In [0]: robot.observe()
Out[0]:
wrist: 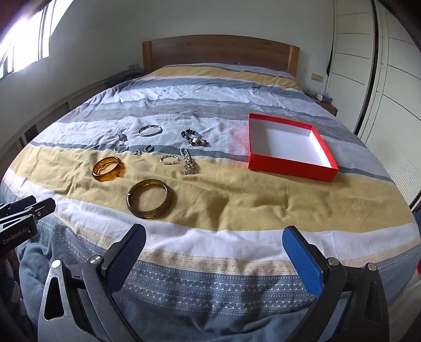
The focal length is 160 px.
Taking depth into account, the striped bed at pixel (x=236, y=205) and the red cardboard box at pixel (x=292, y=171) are 5.9 inches apart.
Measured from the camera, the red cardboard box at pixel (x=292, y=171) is 12.6 inches away.
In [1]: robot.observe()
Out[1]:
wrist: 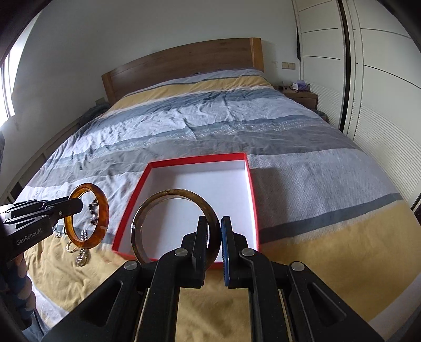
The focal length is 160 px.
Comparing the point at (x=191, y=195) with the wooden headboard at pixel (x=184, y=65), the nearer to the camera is the point at (x=191, y=195).
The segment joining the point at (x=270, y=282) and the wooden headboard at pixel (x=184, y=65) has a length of 72.5 inches.
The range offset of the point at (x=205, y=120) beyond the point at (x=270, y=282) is 21.3 inches.
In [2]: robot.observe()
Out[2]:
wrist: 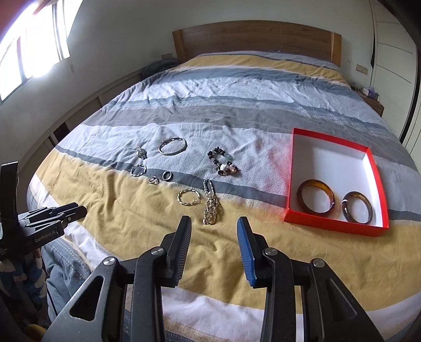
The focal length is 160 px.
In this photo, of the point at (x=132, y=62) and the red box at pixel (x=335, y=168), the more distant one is the point at (x=132, y=62).
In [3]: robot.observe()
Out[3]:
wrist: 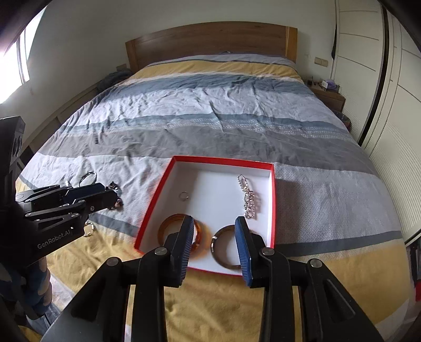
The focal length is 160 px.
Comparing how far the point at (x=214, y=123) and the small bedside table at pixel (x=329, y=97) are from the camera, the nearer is the point at (x=214, y=123).
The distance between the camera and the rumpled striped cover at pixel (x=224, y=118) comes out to 20.2 inches.
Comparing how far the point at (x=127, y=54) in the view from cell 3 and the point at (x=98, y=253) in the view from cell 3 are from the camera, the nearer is the point at (x=98, y=253) in the view from cell 3.
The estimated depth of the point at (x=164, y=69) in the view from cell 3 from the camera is 44.0 inches.
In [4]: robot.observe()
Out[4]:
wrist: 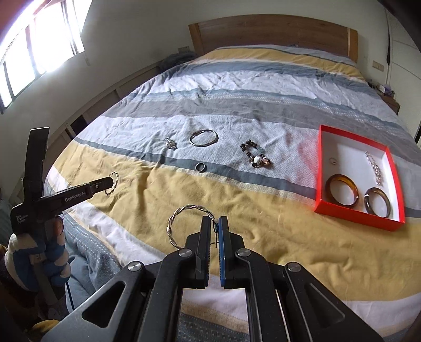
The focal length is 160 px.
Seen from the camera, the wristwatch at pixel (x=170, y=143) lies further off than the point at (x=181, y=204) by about 5.1 inches.
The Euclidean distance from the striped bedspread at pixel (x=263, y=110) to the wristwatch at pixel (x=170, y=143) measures 11.4 inches.
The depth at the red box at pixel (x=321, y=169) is 9.0 inches.
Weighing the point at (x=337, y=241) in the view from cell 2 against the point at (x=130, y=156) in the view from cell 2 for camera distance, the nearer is the point at (x=337, y=241) in the view from cell 2.
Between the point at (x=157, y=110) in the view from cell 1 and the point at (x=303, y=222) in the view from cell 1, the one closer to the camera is the point at (x=303, y=222) in the view from cell 1.
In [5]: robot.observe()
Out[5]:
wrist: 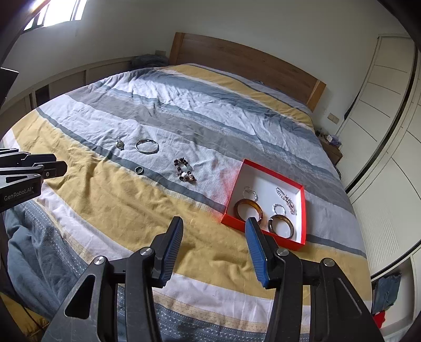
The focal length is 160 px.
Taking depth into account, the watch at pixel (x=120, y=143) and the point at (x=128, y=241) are 12.0 inches apart.
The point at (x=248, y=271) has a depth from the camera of 10.8 inches.
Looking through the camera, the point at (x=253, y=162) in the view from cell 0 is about 12.8 inches away.
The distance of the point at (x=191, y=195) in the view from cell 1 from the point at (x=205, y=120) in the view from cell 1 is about 20.8 inches.
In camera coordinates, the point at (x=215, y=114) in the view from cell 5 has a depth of 30.0 inches.
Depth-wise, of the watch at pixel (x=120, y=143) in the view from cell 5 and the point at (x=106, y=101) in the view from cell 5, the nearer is the watch at pixel (x=120, y=143) in the view from cell 5.
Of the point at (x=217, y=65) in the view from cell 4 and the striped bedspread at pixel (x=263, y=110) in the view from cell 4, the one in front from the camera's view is the striped bedspread at pixel (x=263, y=110) in the view from cell 4.
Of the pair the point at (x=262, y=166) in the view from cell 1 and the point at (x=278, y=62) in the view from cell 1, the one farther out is the point at (x=278, y=62) in the view from cell 1.
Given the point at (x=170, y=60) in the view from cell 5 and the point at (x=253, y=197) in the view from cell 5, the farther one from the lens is the point at (x=170, y=60) in the view from cell 5.
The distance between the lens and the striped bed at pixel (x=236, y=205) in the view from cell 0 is 10.9 inches.
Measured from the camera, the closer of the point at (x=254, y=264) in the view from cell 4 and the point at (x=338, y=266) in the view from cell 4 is the point at (x=254, y=264) in the view from cell 4.
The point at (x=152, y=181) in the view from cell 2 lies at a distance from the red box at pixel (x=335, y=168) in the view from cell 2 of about 15.2 inches.
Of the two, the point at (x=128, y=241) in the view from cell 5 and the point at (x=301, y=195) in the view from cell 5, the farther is the point at (x=301, y=195) in the view from cell 5.
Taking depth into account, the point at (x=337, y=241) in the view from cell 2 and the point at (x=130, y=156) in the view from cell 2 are 19.2 inches apart.
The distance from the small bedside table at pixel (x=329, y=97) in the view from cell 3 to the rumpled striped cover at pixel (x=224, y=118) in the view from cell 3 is 53.1 inches.
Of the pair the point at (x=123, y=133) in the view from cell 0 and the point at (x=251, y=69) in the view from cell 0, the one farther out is the point at (x=251, y=69) in the view from cell 0.
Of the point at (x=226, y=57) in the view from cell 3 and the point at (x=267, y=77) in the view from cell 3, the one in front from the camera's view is the point at (x=267, y=77) in the view from cell 3.
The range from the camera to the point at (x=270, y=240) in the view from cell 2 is 8.1 inches.
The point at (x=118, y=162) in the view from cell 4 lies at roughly 16.0 inches from the camera.
